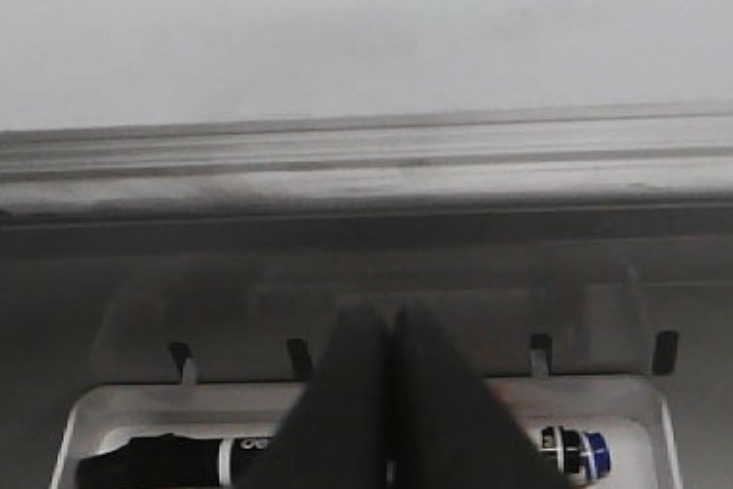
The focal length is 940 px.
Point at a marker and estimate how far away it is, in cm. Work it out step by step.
Position in the image: (166, 461)
Edges: (170, 433), (175, 487)
Size in pixels = √((175 - 170)² + (487 - 433)²) = 54 px
Physical size ≈ 1.7 cm
Distance from the camera = focal length × physical size / size in pixels = 940 × 1.7 / 54 = 29.6 cm
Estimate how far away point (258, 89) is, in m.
0.204
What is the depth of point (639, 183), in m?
0.191
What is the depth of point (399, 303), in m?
0.297
